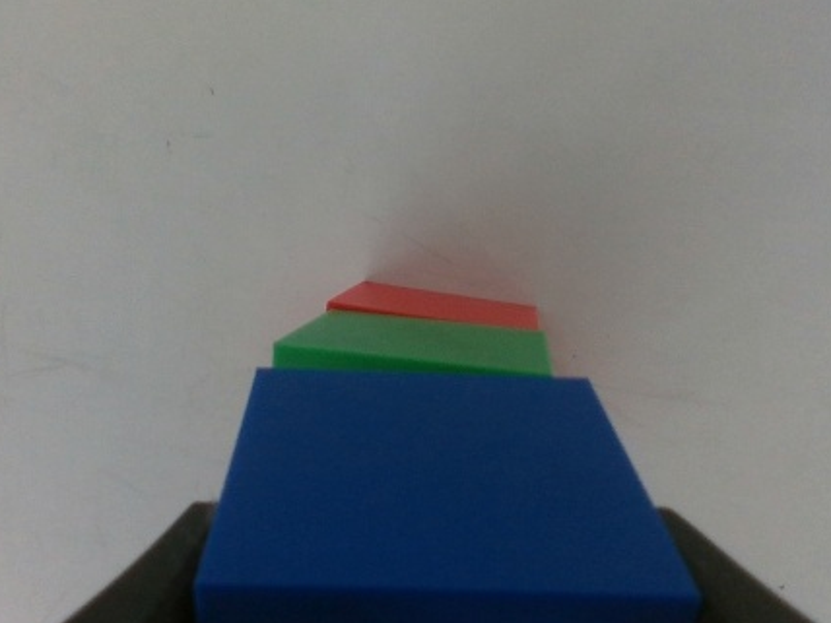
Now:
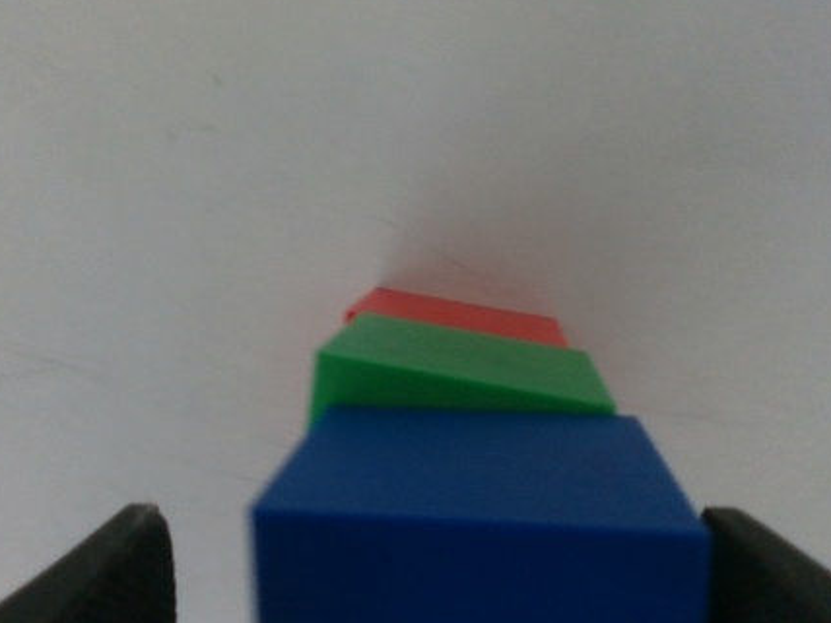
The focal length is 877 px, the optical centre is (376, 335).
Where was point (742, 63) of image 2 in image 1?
[704, 59]
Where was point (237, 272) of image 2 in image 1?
[232, 270]
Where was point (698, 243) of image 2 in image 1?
[667, 231]
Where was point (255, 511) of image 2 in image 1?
moved
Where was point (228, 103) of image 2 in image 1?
[219, 110]
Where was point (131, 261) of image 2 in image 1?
[131, 261]
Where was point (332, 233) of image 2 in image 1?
[321, 231]
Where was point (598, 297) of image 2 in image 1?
[575, 286]
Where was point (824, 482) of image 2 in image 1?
[796, 458]
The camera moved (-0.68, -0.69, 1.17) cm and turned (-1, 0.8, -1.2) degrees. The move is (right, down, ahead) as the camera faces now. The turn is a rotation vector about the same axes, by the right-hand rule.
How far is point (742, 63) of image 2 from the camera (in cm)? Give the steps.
In image 1: (704, 59)
Lens distortion: small
With the camera's turn undone = (704, 59) rotated by (1, -0.8, 1.2) degrees = (698, 50)
Shift in x = 698 - 742 = -44 px
Pixels from centre = 698 - 376 = 322 px
Depth = (focal length × move right - pixels from centre × move ahead) / shift = (877 × (-0.68) - 322 × 1.17) / (-44) = (-596.36 - 376.74) / (-44) = -973.1 / (-44) = 22.1 cm
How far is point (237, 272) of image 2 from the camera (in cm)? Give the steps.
In image 1: (232, 270)
Lens distortion: small
With the camera's turn undone = (232, 270) rotated by (1, -0.8, 1.2) degrees = (221, 251)
Shift in y = 251 - 272 = -21 px
Pixels from centre = 251 - 335 = -84 px
Depth = (focal length × move down - pixels from centre × move ahead) / shift = (877 × (-0.69) - (-84) × 1.17) / (-21) = (-605.13 - (-98.28)) / (-21) = -506.85 / (-21) = 24.1 cm
